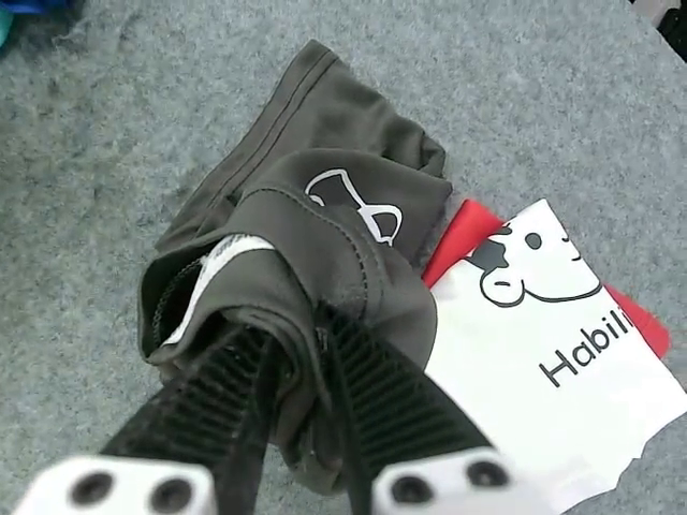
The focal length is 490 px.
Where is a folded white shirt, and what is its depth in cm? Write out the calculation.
Location: (547, 343)
Endpoints: (463, 259), (632, 458)
Apparent size = √((632 - 463)² + (458 - 259)²) = 261 px
True size ≈ 16.1 cm
Distance from the camera = focal length · true size / apparent size = 490 · 16.1 / 261 = 30.2 cm
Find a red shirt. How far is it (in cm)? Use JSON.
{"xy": [463, 236], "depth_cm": 31.2}
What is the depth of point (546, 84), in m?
0.340
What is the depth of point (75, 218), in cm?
27.0
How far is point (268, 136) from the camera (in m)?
0.291
